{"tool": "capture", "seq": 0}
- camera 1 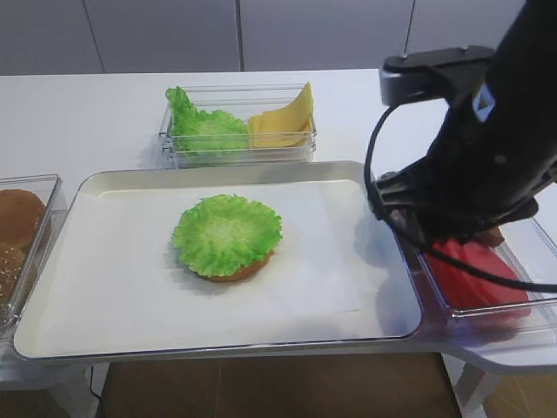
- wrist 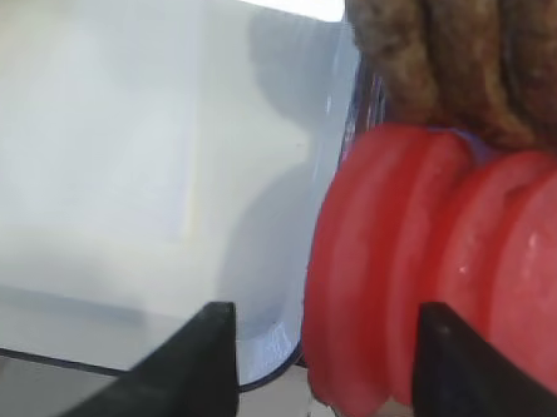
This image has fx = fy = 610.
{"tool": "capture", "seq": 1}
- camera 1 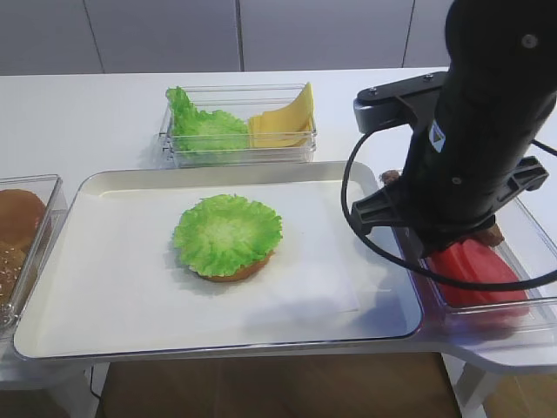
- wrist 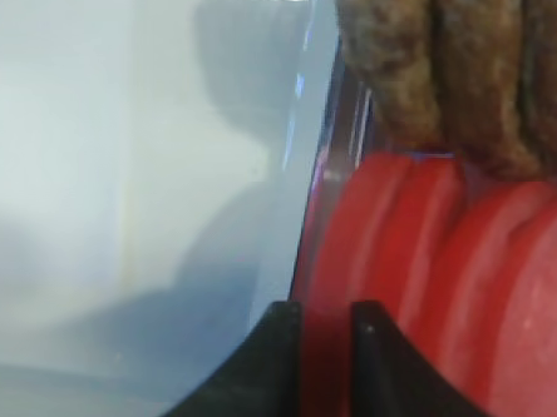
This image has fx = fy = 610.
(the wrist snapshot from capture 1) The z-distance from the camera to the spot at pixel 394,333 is 10.1cm.
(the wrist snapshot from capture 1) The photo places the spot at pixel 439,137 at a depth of 13.7cm.
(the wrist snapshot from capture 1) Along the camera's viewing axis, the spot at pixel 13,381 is 18.9cm out.
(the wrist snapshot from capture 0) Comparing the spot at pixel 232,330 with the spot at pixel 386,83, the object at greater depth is the spot at pixel 386,83.
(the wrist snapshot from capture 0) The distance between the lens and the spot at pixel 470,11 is 15.1cm.
